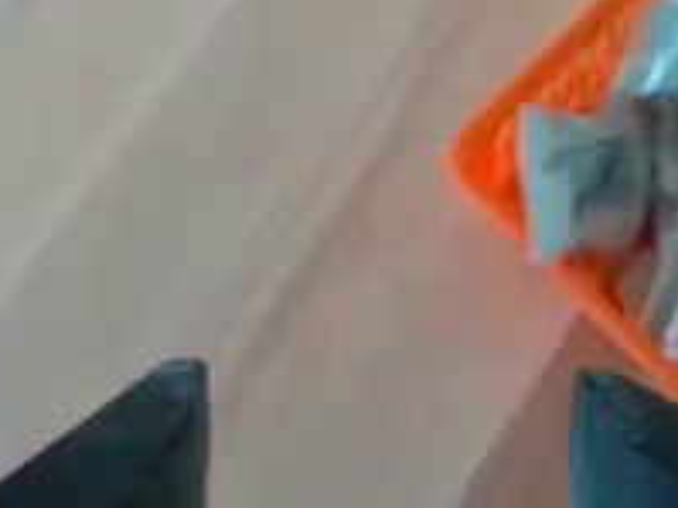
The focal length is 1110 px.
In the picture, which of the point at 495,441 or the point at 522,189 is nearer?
the point at 522,189

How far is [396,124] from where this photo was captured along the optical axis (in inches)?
12.57

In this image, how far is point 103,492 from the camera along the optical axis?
0.254 ft

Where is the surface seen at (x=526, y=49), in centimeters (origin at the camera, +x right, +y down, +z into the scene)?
(5.4, -6.0, 32.2)

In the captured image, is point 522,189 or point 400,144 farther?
point 400,144

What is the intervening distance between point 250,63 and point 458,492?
0.446 ft

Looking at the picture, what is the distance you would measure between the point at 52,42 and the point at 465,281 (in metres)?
0.141

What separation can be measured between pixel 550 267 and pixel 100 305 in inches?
5.14

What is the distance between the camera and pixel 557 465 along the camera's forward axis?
0.303m

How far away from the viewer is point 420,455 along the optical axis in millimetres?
304

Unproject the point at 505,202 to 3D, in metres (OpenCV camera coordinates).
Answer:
(0.039, -0.012, 0.259)

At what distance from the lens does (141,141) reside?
32.1 centimetres

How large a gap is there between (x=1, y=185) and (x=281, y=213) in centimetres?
8.3

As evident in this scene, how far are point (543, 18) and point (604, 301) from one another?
0.340 feet

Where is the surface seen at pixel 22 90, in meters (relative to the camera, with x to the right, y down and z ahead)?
(-0.094, -0.049, 0.324)

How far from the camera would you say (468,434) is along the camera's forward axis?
0.305 m

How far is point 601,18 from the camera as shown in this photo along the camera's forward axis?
0.861ft

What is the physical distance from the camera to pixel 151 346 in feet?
1.021

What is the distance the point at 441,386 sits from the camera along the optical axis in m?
0.307

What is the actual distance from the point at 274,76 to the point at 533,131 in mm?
97
